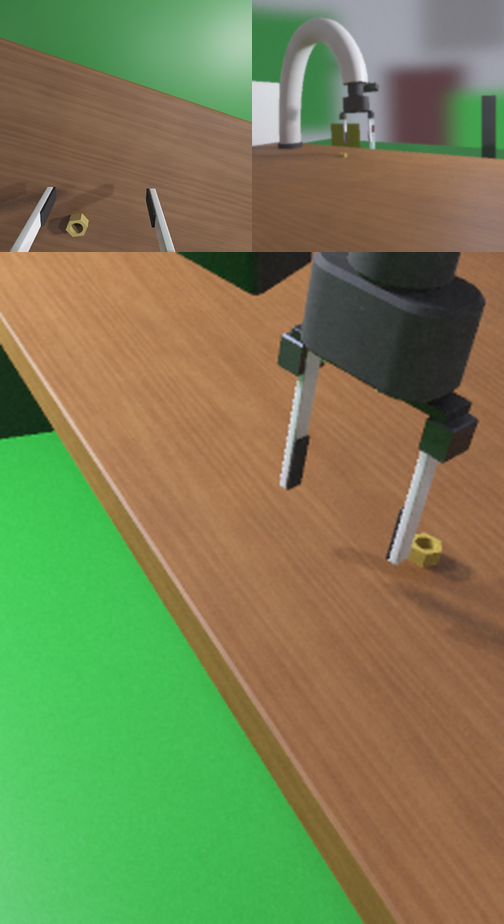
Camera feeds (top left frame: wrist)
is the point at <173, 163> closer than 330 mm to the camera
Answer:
yes
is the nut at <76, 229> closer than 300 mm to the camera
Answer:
yes
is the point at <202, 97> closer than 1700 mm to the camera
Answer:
yes
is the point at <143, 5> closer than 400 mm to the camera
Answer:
no
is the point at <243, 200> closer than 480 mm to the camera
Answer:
yes
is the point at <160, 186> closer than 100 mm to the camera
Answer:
no
